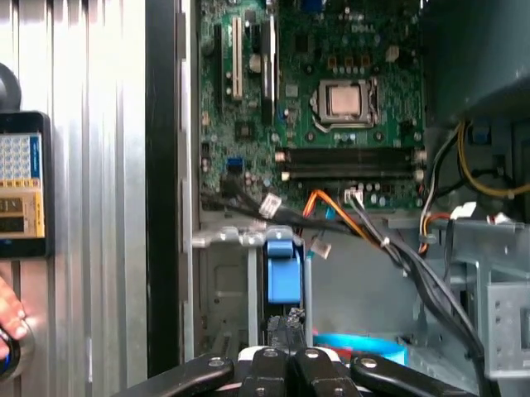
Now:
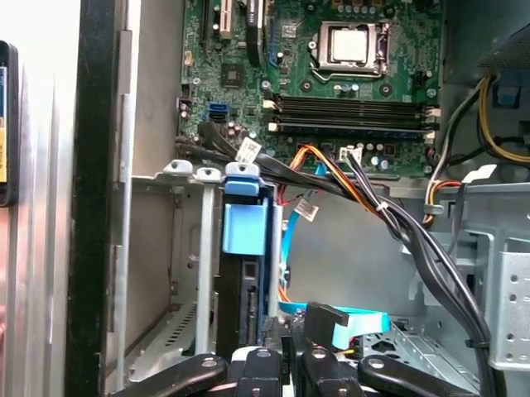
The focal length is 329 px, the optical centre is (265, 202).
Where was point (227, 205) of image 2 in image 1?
[269, 263]
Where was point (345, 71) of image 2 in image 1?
[343, 122]
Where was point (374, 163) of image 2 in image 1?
[373, 201]
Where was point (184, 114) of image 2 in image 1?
[205, 169]
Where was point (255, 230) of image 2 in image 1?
[292, 281]
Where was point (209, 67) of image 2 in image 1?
[224, 125]
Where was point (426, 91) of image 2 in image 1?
[412, 136]
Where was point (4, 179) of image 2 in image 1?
[42, 235]
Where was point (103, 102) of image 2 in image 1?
[168, 190]
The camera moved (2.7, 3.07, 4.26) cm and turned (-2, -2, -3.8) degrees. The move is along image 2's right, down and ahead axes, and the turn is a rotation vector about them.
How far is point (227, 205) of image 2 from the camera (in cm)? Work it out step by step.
Match in image 1: (269, 263)
Lens distortion: small
Without the rotation = (269, 263) rotated by (2, 2, 3.8) degrees = (277, 252)
Disparity in x = 277 - 227 = 50 px
Pixels from centre = 277 - 265 = 12 px
Depth = (focal length × move right - pixels from centre × move ahead) / disparity = (329 × 2.7 - 12 × 4.26) / 50 = (888.3 - 51.12) / 50 = 837.18 / 50 = 16.7 cm
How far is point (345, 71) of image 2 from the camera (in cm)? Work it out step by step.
Match in image 1: (343, 122)
Lens distortion: small
Without the rotation = (343, 122) rotated by (2, 2, 3.8) degrees = (362, 115)
Disparity in y = 115 - 71 = 44 px
Pixels from centre = 115 - 202 = -87 px
Depth = (focal length × move down - pixels from centre × move ahead) / disparity = (329 × 3.07 - (-87) × 4.26) / 44 = (1010.03 - (-370.62)) / 44 = 1380.65 / 44 = 31.4 cm
